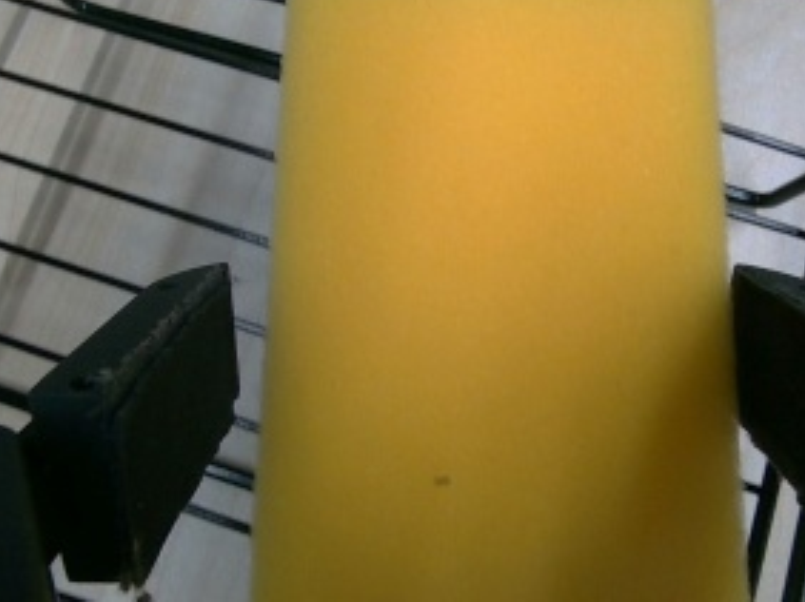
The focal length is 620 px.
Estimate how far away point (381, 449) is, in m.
0.09
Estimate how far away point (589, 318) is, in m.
0.09
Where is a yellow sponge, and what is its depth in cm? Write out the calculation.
Location: (500, 460)
Opposite edges: (272, 279), (723, 279)
Apparent size = 723 − 272 = 451 px
Real size ≈ 6.5 cm
Depth = focal length × real size / apparent size = 620 × 6.5 / 451 = 8.9 cm
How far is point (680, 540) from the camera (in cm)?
8.6
